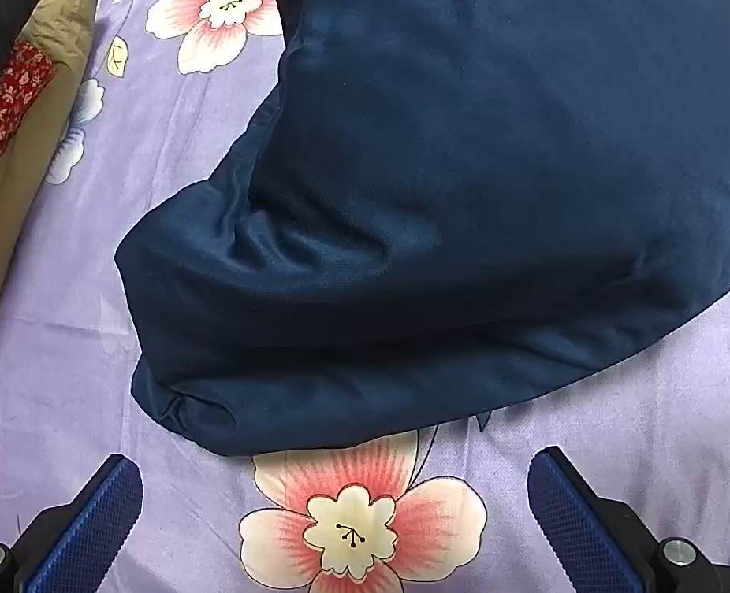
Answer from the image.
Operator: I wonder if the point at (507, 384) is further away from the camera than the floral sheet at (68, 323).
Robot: nope
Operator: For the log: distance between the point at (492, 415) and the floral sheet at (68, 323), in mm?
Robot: 335 mm
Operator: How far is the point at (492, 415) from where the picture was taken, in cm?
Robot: 30.5 cm
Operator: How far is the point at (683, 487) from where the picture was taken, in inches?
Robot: 11.0 in
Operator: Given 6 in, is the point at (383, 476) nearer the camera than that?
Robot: nope
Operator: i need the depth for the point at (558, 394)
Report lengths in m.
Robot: 0.305 m
